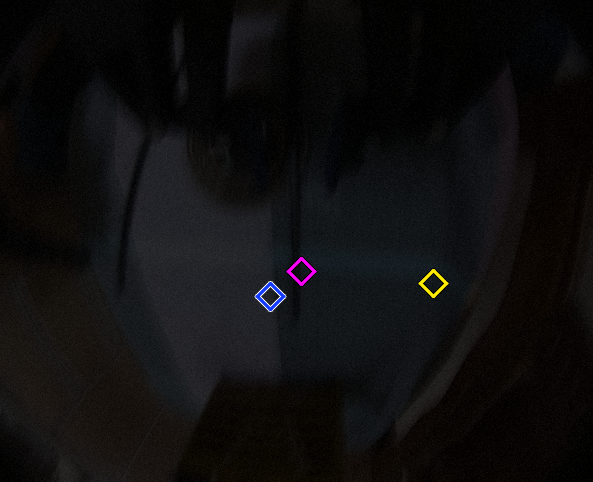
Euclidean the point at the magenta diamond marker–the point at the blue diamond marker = 34 mm
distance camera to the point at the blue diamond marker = 176 mm
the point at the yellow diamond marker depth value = 151 mm
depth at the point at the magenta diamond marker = 165 mm
